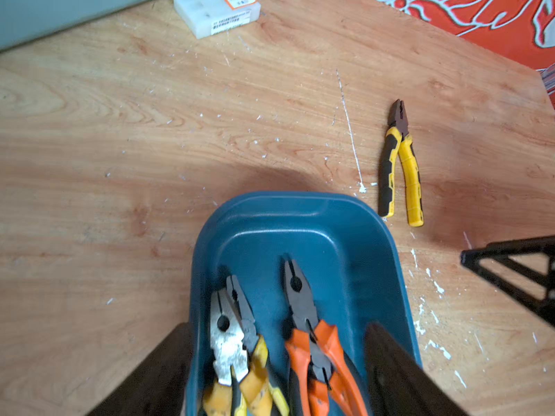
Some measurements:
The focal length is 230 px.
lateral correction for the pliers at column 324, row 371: Right.
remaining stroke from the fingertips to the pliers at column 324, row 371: 2 in.
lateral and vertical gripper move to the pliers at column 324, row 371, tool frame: Right: 2 in, then down: 5 in.
